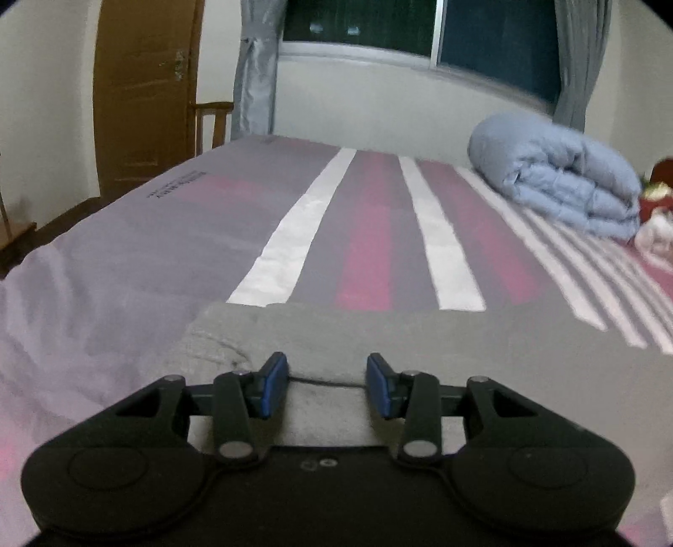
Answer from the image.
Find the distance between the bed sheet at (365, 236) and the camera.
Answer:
approximately 418 millimeters
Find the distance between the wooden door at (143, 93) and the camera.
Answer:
approximately 1326 millimeters
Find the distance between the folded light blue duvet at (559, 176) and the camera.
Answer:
approximately 627 millimeters
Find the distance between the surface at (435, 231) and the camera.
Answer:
approximately 456 millimeters
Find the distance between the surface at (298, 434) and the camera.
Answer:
approximately 157 millimeters
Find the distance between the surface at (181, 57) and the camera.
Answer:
approximately 1215 millimeters
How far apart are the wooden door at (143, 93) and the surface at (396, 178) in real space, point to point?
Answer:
approximately 1632 millimeters
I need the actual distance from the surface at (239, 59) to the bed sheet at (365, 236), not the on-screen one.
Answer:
approximately 1377 millimeters
